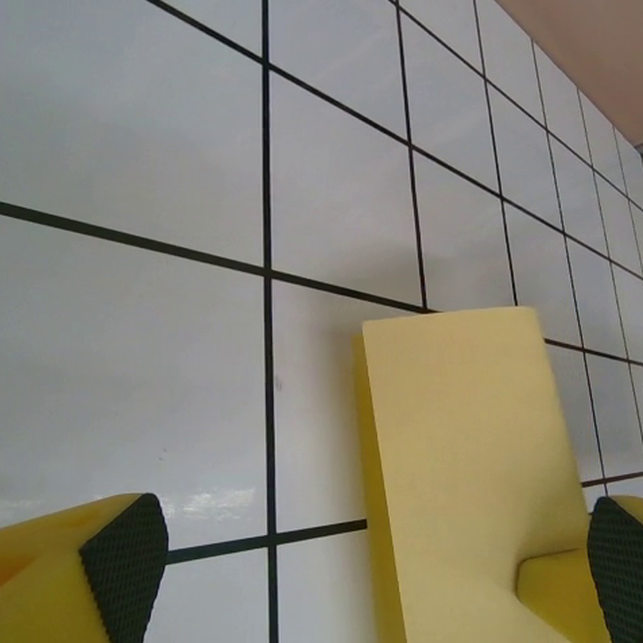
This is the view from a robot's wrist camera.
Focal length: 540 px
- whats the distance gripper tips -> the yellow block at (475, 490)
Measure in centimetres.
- Approximately 13.2 cm
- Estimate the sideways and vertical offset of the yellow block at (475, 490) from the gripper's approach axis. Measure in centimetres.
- Right by 4.1 cm and down by 8.3 cm
